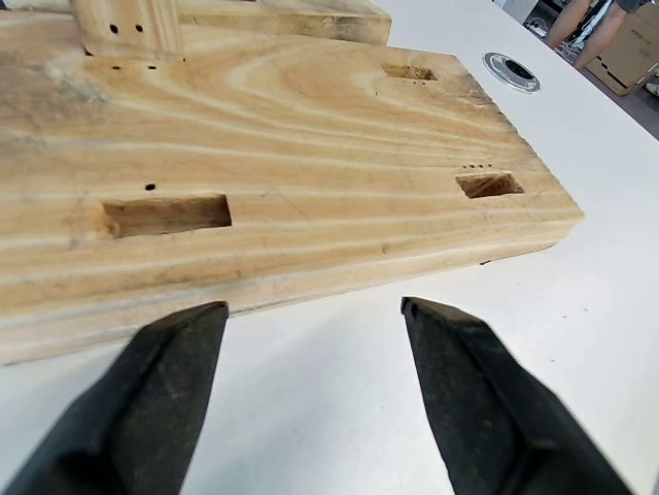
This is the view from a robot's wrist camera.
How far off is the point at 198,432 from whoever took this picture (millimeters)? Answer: 79 mm.
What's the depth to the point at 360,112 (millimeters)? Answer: 166 mm.
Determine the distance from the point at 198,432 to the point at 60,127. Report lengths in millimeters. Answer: 119 mm.
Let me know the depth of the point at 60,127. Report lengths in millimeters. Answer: 113 mm.
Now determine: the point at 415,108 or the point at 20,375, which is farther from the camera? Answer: The point at 415,108.
